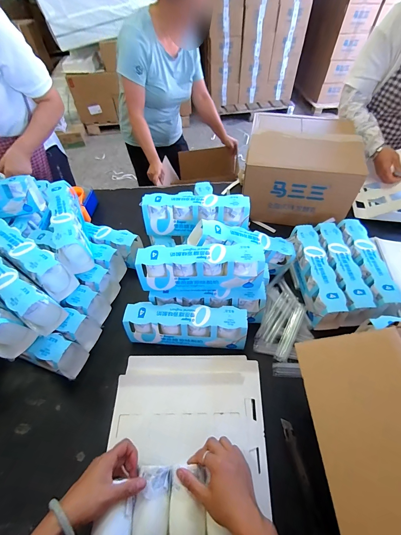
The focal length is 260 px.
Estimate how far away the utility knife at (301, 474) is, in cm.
47.2
